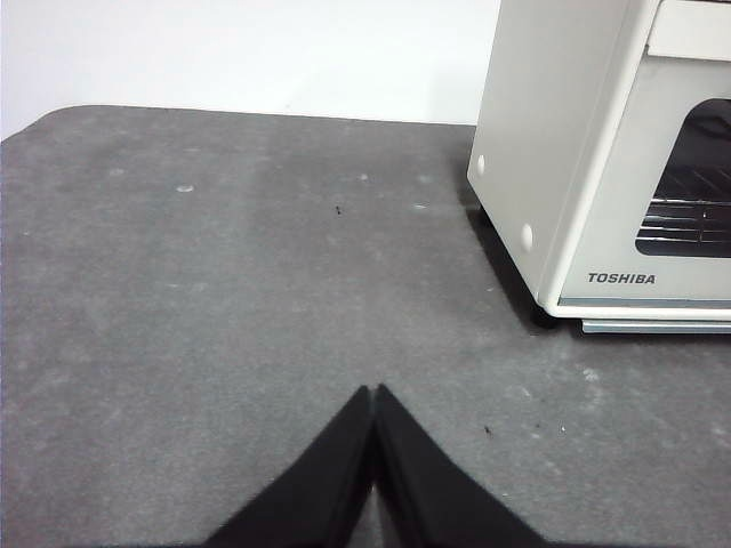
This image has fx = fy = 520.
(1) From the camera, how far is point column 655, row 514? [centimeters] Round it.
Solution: 24 centimeters
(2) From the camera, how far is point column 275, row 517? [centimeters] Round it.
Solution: 7 centimeters
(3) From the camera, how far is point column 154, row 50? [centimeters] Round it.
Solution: 64 centimeters
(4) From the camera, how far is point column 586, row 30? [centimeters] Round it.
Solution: 27 centimeters
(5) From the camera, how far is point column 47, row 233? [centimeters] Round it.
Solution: 40 centimeters
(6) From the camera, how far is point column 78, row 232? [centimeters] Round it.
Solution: 40 centimeters
